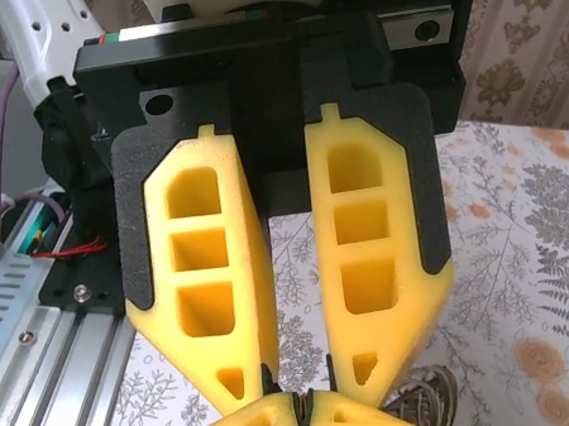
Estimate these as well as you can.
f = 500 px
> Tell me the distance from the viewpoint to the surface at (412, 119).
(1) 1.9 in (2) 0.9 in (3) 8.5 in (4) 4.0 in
4
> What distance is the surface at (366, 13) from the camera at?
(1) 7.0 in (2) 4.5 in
2
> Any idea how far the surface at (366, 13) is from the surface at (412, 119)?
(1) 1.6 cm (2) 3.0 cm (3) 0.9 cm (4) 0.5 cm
2
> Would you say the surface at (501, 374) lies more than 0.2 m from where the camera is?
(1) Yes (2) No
1
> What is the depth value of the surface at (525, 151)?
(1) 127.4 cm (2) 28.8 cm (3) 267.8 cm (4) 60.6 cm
4
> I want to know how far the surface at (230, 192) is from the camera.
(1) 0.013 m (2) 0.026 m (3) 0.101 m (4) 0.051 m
3
